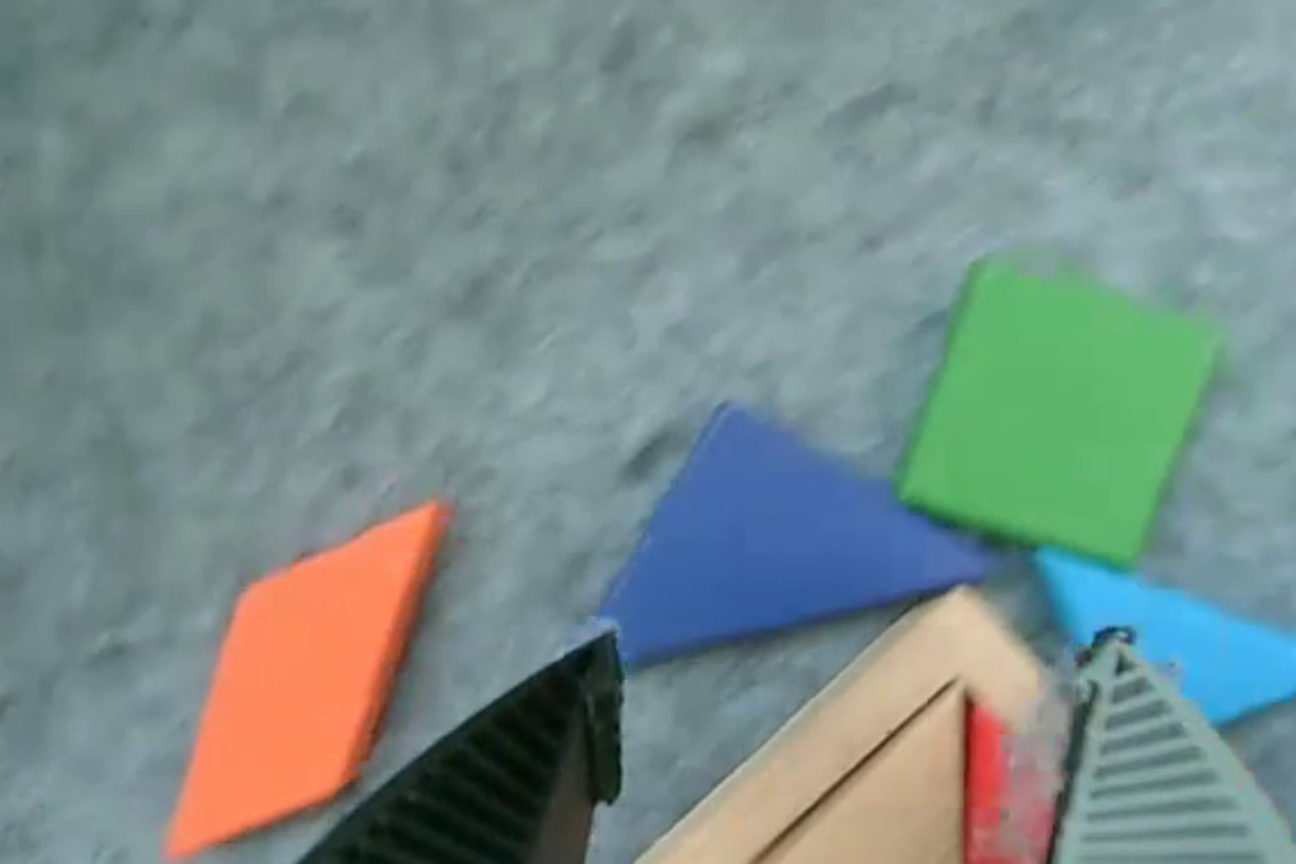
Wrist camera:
distance camera the wooden tray
155 millimeters
Give me the width of the green square, please.
34 millimeters
How far do you reckon the orange parallelogram @ (312,678) is from the wooden tray @ (844,756)?
82 millimeters
Estimate the distance that separates the dark blue triangle @ (776,542) and the light blue triangle @ (1185,640).
60 millimeters
